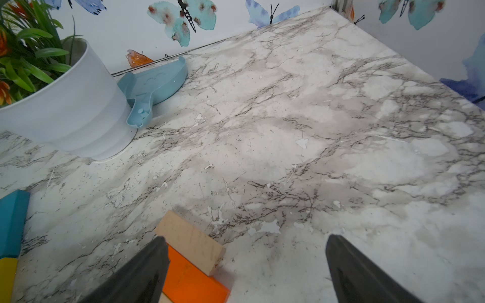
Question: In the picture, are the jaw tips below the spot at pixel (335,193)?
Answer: yes

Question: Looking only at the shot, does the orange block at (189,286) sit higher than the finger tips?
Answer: no

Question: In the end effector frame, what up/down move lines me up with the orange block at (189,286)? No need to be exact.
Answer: down by 8 cm

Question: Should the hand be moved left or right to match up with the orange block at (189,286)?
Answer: left

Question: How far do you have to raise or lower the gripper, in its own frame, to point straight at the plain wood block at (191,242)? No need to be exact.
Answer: down by 6 cm

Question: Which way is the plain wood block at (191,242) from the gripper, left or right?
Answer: left

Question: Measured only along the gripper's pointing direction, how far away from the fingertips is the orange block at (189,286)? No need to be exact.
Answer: 2 cm

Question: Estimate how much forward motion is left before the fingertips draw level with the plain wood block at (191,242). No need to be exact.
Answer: 5 cm

